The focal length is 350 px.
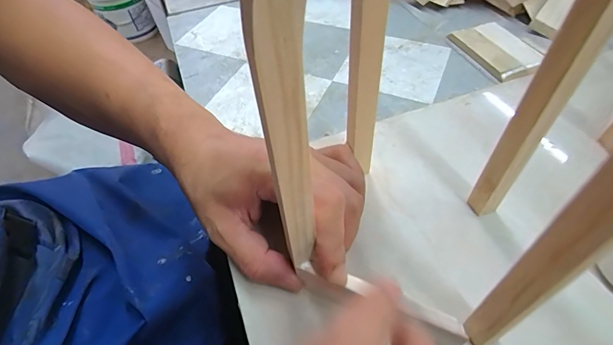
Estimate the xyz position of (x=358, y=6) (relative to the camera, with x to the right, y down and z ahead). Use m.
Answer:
(0.027, -0.086, 0.182)

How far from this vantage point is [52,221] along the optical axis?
1.180 ft

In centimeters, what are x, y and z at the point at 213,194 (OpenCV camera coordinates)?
(-5.9, 1.4, 22.2)

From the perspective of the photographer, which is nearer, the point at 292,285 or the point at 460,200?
the point at 292,285

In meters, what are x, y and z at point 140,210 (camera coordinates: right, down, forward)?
(-0.193, 0.045, 0.409)

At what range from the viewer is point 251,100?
359 mm

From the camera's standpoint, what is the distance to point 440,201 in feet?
0.889

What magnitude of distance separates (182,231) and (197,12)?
30.0 centimetres

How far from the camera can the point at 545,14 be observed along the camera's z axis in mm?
404

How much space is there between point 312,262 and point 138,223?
268mm

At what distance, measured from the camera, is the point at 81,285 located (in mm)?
319

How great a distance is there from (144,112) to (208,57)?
0.615ft

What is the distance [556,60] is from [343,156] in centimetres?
13.0

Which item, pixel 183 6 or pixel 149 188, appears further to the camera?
pixel 183 6

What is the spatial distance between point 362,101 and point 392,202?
86 millimetres

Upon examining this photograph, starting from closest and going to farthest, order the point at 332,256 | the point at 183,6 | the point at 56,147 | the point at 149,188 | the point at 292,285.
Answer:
the point at 332,256 < the point at 292,285 < the point at 149,188 < the point at 183,6 < the point at 56,147

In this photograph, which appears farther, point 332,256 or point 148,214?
point 148,214

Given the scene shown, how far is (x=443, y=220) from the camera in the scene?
25.9cm

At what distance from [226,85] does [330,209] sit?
24.1cm

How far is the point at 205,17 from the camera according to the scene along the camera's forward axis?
0.472m

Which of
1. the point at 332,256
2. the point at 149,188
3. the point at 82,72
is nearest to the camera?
the point at 332,256

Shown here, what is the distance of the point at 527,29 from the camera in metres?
0.419

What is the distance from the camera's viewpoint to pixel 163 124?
0.247 m
